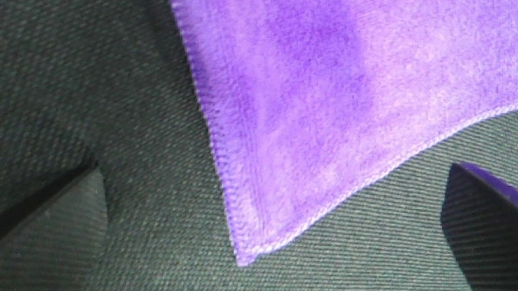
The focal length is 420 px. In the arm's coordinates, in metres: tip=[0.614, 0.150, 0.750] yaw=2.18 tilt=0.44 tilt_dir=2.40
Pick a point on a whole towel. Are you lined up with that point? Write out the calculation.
Whole towel: at (356, 28)
Where the gripper would land: (249, 168)
Gap right in the image ≈ 0.038 m
Gap up in the image ≈ 0.043 m
Image right, in the arm's axes = (cos(yaw), sin(yaw)) = (cos(2.18), sin(2.18)) = (-0.572, 0.820)
Image up, in the arm's axes = (-sin(yaw), cos(yaw)) = (-0.820, -0.572)
Move = gap right · image right + gap up · image up = 0.038 · (-0.572, 0.820) + 0.043 · (-0.820, -0.572) = (-0.057, 0.007) m
Target = tip + move = (0.614, 0.150) + (-0.057, 0.007) = (0.557, 0.157) m
Distance to move = √((-0.057)² + 0.007²) = 0.057 m
Lined up (within 0.02 m)? 0.057 ≥ 0.02, so no
